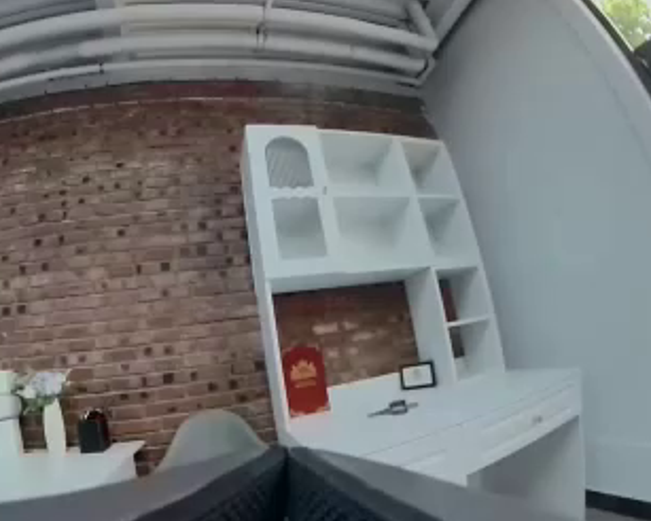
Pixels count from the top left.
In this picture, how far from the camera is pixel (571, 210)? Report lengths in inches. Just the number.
48.2

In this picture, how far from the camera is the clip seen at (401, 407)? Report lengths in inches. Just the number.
36.9

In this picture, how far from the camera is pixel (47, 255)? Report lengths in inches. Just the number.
43.0

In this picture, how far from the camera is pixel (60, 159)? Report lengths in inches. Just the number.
48.3

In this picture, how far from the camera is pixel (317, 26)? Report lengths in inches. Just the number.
56.8

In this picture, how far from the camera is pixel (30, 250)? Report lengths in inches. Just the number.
42.1

